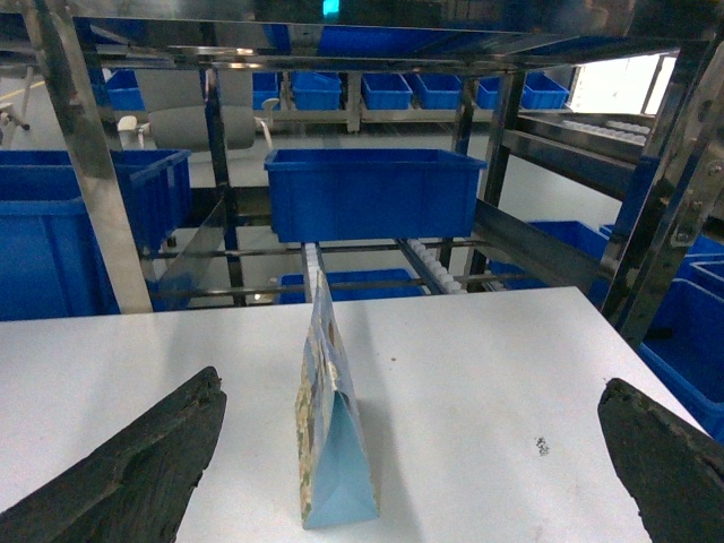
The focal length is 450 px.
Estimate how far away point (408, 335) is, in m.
0.529
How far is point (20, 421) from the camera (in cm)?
41.2
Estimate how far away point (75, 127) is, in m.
0.422
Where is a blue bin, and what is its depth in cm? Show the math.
Position in the image: (419, 208)
Edge pixels: (271, 195), (476, 193)
Size in pixels = sqrt((476 - 271)^2 + (195 - 193)^2) = 205 px
Real size: about 44.1 cm
Distance from the camera = focal length * real size / size in pixels = 450 * 44.1 / 205 = 96.8 cm
